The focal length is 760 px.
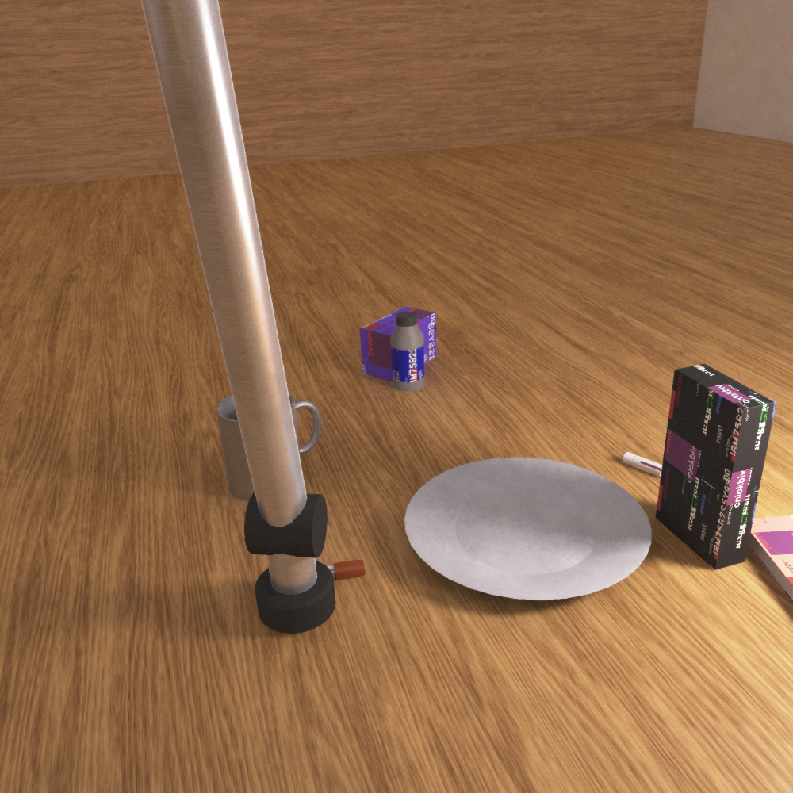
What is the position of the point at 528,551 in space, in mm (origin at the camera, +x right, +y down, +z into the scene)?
(134, 157, 776)

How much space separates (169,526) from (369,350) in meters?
0.446

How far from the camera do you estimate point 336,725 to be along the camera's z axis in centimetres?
59.6

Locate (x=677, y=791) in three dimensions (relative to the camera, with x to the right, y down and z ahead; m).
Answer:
(0.196, 0.276, 0.534)

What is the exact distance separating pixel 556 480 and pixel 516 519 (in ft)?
0.272

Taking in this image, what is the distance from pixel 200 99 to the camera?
447 mm

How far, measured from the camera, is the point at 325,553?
2.603 ft

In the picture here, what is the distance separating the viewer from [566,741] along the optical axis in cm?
57.4

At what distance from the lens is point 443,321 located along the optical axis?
1400 millimetres

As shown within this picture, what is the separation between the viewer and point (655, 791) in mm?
535

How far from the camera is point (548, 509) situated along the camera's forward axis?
0.841 metres

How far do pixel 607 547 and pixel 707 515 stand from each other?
0.331 ft

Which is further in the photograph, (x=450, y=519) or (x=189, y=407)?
(x=189, y=407)

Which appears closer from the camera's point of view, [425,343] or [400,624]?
[400,624]

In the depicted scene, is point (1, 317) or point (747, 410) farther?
point (1, 317)

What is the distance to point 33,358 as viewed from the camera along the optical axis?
131.9cm

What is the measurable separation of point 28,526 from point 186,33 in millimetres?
630
